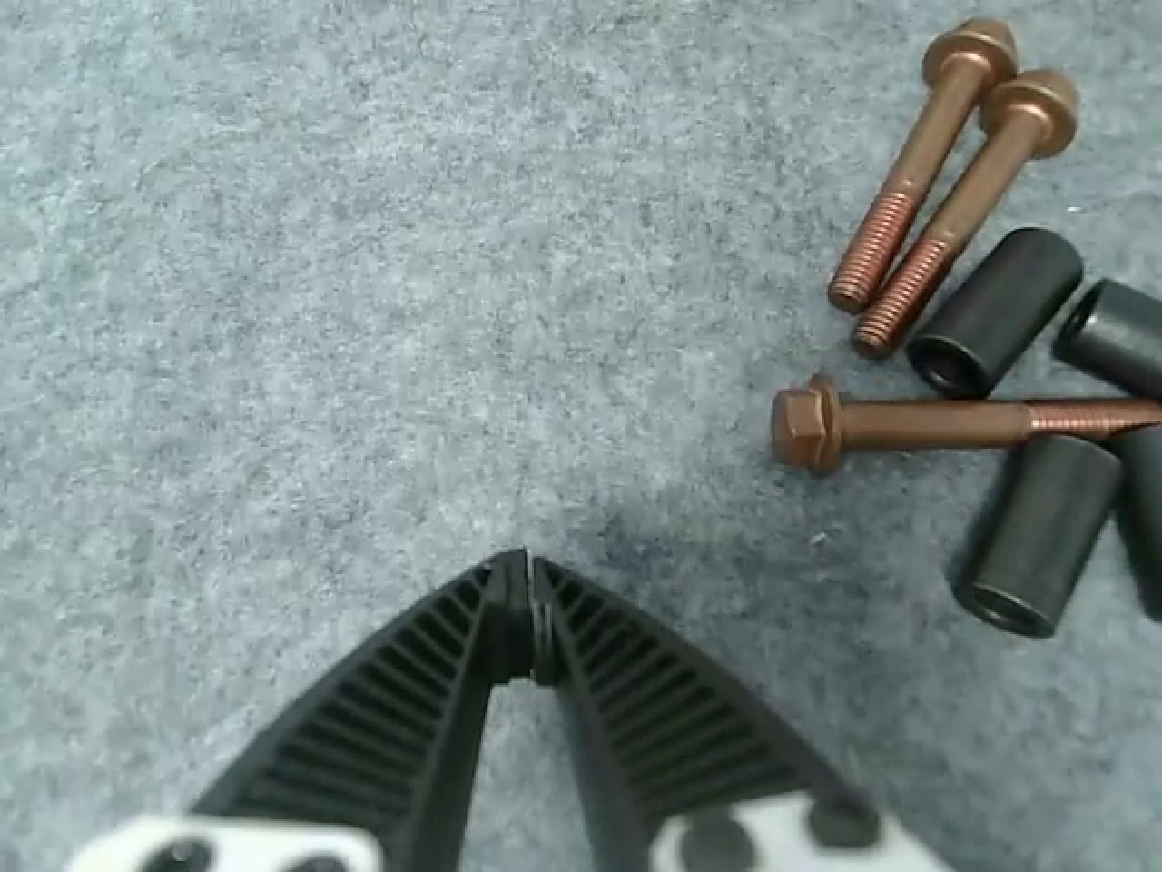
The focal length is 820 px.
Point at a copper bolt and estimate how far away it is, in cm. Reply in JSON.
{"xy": [1030, 109], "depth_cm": 17.9}
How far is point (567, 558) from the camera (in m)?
0.165
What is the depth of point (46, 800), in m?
0.157
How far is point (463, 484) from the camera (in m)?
0.173
